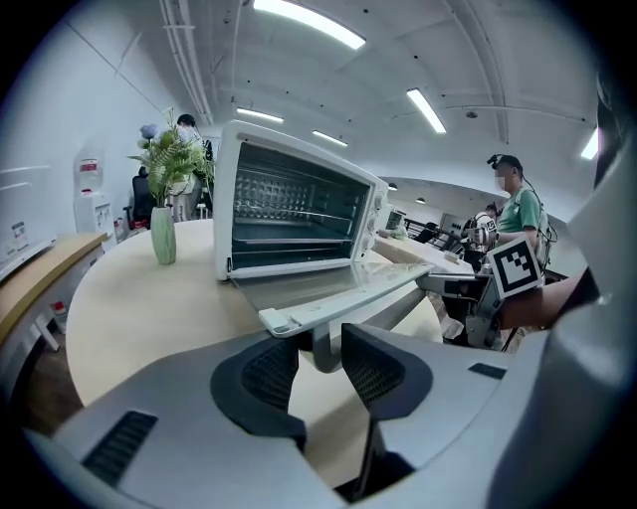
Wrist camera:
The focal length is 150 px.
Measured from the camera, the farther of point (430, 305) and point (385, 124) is point (385, 124).
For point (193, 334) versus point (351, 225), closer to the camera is point (193, 334).
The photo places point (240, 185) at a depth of 40 cm.
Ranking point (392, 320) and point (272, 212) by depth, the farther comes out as point (272, 212).
